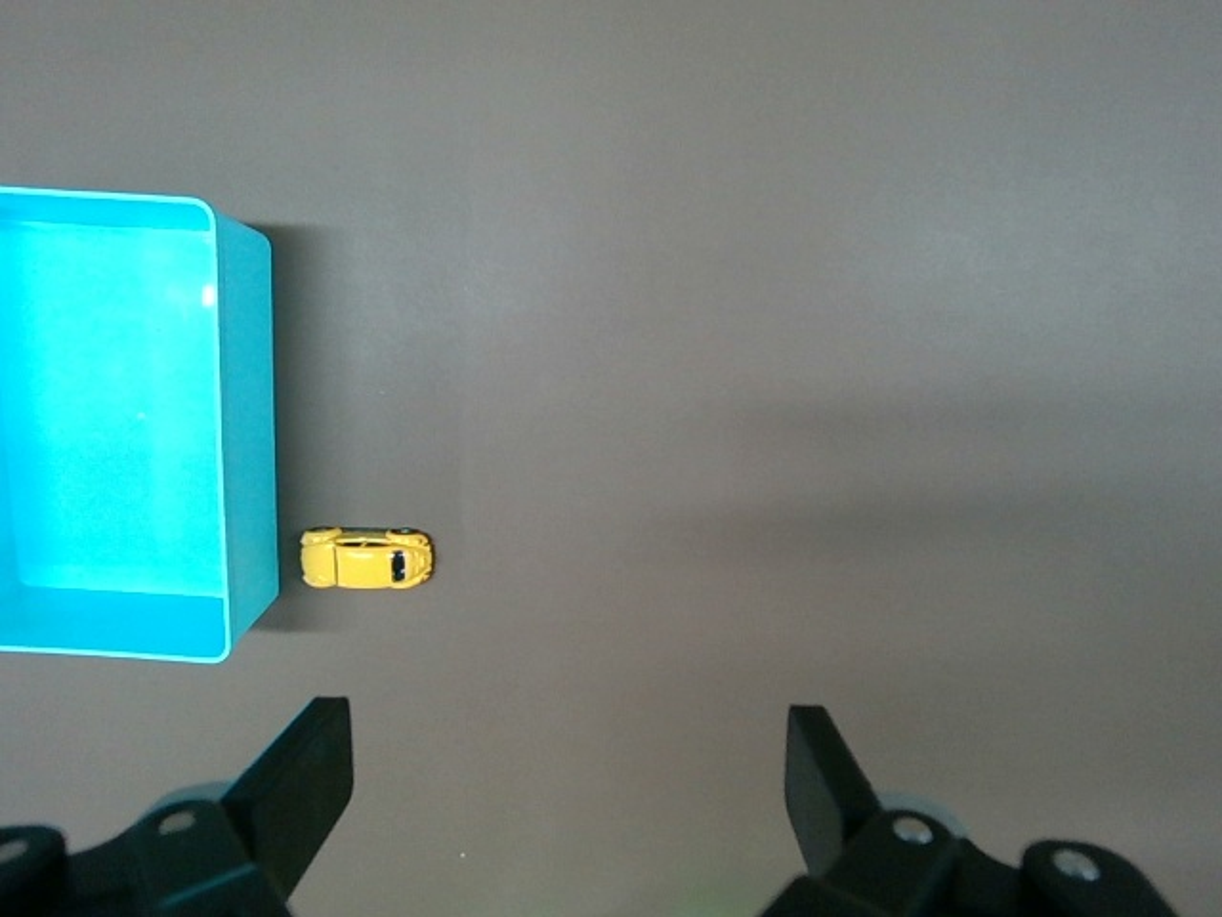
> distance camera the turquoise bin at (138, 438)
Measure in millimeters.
Estimated at 601 mm.
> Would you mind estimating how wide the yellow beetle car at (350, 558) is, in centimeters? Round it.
I'd say 5 cm.
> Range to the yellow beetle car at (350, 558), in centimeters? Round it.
Looks like 59 cm.
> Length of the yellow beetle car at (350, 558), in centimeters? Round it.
around 10 cm
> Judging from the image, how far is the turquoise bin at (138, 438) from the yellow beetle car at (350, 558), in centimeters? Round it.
My estimate is 20 cm.
